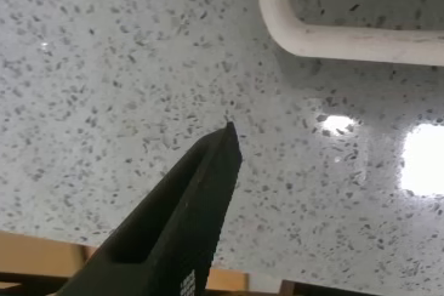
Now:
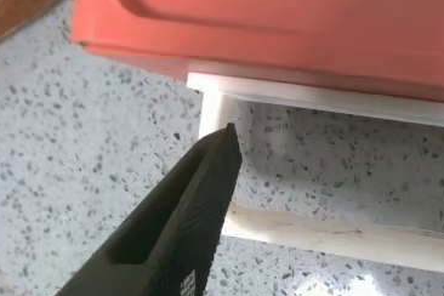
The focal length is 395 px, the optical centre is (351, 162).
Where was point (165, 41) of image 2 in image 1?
out of view
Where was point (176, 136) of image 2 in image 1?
out of view
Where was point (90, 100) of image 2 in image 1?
out of view
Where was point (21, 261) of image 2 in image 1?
out of view
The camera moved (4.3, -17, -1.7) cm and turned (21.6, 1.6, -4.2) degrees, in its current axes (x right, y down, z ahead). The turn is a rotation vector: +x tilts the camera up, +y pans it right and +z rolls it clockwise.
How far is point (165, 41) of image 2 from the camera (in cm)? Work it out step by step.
In image 1: out of view, so can't triangulate
Depth ~ 9.9 cm
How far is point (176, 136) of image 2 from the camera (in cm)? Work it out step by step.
In image 1: out of view, so can't triangulate
Depth ~ 18.3 cm
